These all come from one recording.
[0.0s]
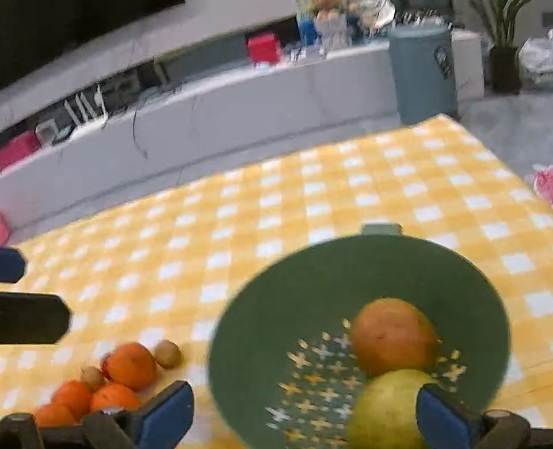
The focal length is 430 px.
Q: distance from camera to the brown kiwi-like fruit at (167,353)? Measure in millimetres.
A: 377 mm
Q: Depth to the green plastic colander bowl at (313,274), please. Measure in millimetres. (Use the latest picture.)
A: 347 mm
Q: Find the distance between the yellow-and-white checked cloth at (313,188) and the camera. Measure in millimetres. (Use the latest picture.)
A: 592 mm
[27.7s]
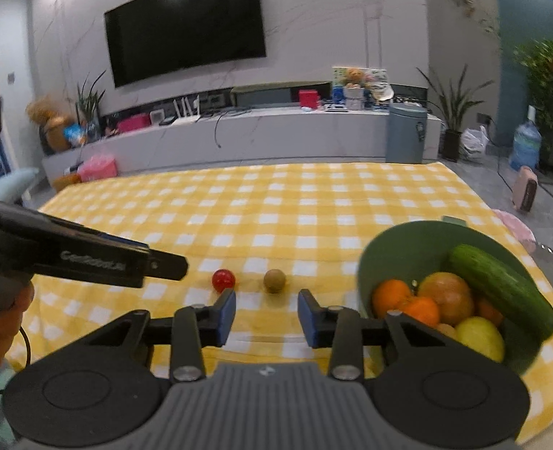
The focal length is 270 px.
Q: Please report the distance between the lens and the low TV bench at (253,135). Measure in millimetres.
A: 1744 mm
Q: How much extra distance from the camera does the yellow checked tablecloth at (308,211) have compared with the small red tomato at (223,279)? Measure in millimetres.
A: 146 mm
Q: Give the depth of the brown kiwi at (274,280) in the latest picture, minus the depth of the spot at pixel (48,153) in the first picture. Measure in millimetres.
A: -1562 mm
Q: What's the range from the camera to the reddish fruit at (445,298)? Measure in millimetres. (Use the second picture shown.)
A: 215 mm
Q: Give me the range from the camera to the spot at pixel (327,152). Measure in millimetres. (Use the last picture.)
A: 1786 mm
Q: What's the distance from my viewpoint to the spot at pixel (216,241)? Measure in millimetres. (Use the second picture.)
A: 406 mm
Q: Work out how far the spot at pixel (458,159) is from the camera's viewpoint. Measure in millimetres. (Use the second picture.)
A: 1726 mm
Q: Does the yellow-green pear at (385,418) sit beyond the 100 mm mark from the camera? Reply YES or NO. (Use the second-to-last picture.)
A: YES
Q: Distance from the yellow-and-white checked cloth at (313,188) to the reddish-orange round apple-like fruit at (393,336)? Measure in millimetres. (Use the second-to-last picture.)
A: 330 mm
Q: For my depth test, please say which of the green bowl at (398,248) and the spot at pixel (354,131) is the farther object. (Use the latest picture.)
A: The spot at pixel (354,131)
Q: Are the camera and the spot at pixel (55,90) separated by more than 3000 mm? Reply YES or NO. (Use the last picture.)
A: NO
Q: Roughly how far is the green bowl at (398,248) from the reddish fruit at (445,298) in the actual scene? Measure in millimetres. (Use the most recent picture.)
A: 78 mm
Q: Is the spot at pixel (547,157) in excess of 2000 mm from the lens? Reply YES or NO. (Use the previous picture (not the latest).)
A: NO
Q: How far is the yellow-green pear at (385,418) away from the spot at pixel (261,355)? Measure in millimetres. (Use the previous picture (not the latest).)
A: 124 mm
